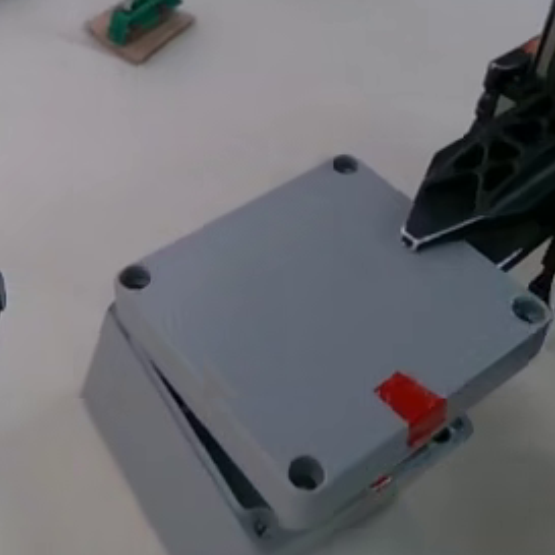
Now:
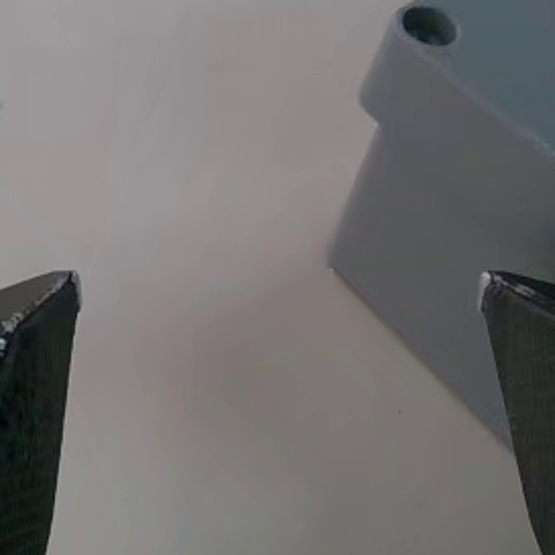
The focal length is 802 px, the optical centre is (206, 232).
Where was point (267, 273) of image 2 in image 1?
[46, 396]
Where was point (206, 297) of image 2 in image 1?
[1, 402]
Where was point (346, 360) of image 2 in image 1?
[80, 461]
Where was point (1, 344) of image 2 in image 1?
on the gripper
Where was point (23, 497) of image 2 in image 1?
on the gripper
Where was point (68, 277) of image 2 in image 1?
on the gripper
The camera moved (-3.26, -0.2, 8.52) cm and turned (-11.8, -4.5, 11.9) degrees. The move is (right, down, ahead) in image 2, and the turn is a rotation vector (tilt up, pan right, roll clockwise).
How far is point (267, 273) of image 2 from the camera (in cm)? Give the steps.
Same point in image 1: (46, 396)
Lens distortion: small
Corrected for the turn = (46, 396) rotated by (11.8, 4.5, -11.9) degrees = (132, 251)
Parallax in x = 132 - 267 = -135 px
Pixels from centre = 132 - 206 = -74 px
Depth = (focal length × move right - pixels from centre × move ahead) / parallax = (802 × (-3.26) - (-74) × 8.52) / (-135) = (-2614.52 - (-630.48)) / (-135) = -1984.04 / (-135) = 14.7 cm
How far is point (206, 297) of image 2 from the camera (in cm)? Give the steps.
Same point in image 1: (1, 402)
Lens distortion: small
Corrected for the turn = (1, 402) rotated by (11.8, 4.5, -11.9) degrees = (92, 265)
Parallax in x = 92 - 206 = -114 px
Pixels from centre = 92 - 206 = -114 px
Depth = (focal length × move right - pixels from centre × move ahead) / parallax = (802 × (-3.26) - (-114) × 8.52) / (-114) = (-2614.52 - (-971.28)) / (-114) = -1643.24 / (-114) = 14.4 cm
